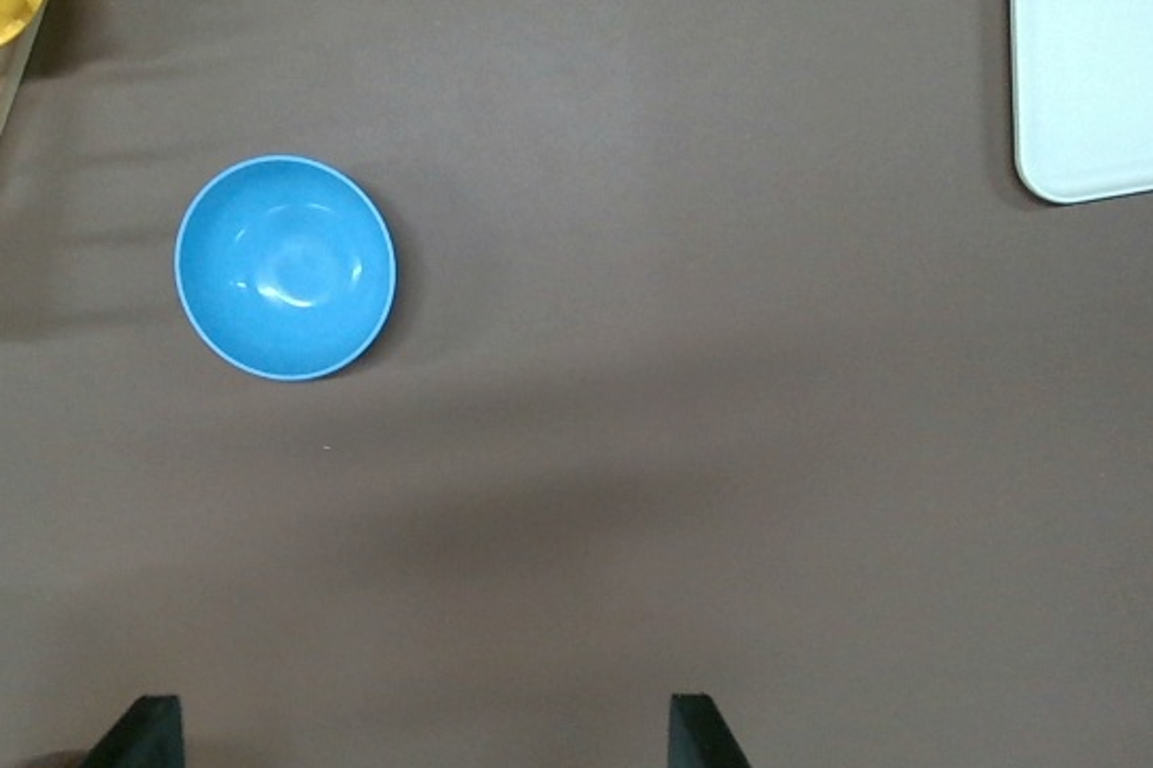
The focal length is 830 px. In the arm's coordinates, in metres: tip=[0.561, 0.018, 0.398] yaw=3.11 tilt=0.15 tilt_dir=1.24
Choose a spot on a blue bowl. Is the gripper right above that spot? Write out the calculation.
Blue bowl: pixel (283, 243)
Going straight down, the gripper lands at: (493, 354)
Error right in the picture ≈ -0.132 m
Error up in the picture ≈ 0.077 m
Picture right, in the arm's axes = (cos(yaw), sin(yaw)) = (cos(3.11), sin(3.11)) = (-1.000, 0.032)
Picture up, in the arm's axes = (-sin(yaw), cos(yaw)) = (-0.032, -1.000)
Move = error right × picture right + error up × picture up = -0.132 × (-1.000, 0.032) + 0.077 × (-0.032, -1.000) = (0.130, -0.081) m
New position = tip + move = (0.561, 0.018) + (0.130, -0.081) = (0.691, -0.063) m
Length of the move = √(0.130² + (-0.081)²) = 0.153 m
Lined up (within 0.02 m)? 0.153 ≥ 0.02, so no
